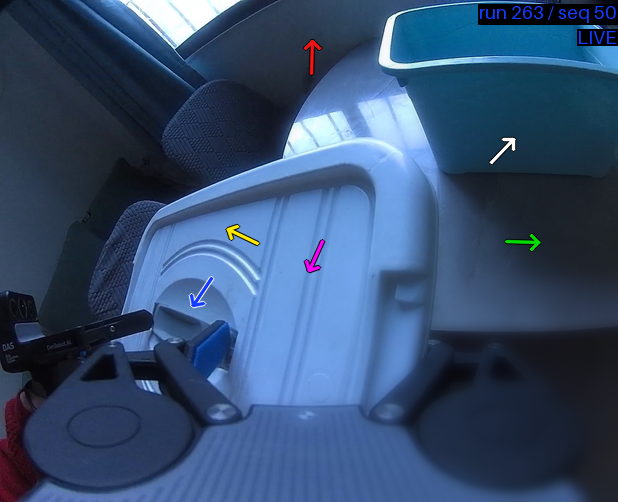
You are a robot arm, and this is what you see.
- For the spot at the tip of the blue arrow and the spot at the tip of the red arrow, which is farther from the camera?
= spot at the tip of the red arrow
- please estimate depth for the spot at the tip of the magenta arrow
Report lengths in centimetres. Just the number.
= 11.9
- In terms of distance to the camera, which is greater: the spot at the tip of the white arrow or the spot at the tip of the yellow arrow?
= spot at the tip of the white arrow
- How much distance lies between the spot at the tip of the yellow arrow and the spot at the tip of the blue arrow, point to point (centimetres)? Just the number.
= 5.4
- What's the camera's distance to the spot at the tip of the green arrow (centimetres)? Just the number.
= 24.3
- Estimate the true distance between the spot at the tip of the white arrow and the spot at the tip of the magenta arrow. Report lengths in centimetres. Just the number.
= 26.4
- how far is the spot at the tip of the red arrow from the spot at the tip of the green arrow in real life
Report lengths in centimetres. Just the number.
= 86.5
